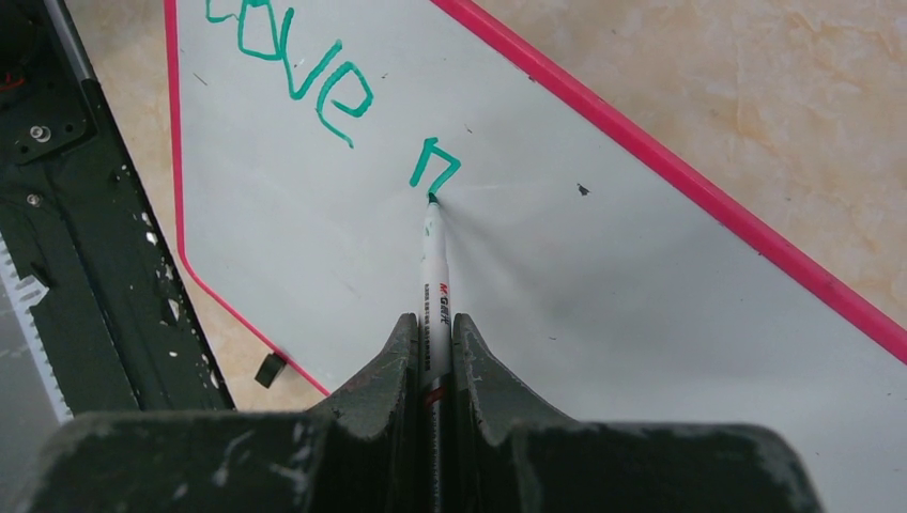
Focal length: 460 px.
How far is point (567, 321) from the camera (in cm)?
18.2
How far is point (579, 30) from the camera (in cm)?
36.7
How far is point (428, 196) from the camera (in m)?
0.18
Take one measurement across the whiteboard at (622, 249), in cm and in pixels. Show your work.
Physical span ≈ 30.6 cm
Edges: (174, 145), (870, 307)
Span in pixels = sqrt((870 - 174)^2 + (307 - 145)^2) = 715 px
